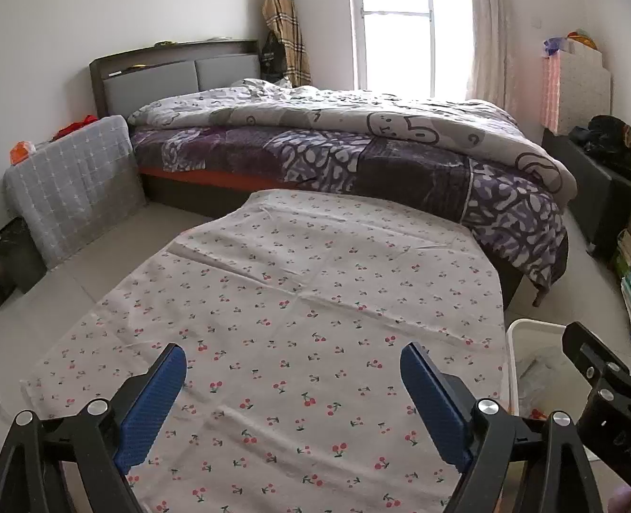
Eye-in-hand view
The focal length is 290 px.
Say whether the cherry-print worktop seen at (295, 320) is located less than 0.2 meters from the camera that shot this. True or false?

False.

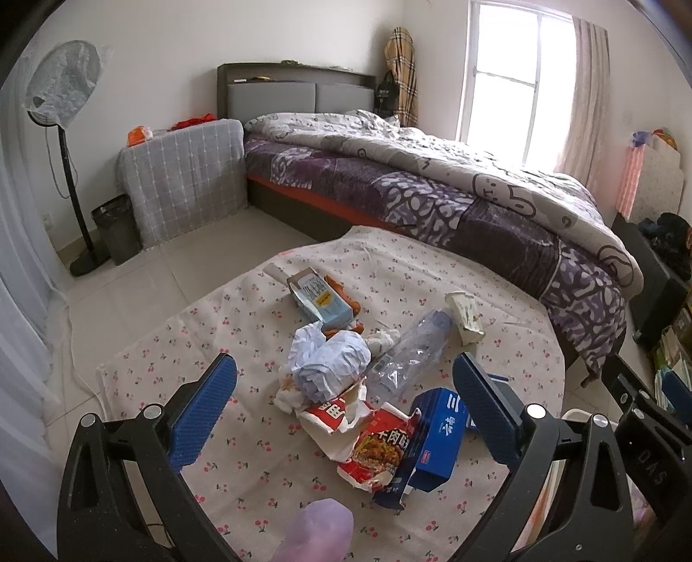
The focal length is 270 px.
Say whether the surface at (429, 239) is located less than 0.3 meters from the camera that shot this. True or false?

False.

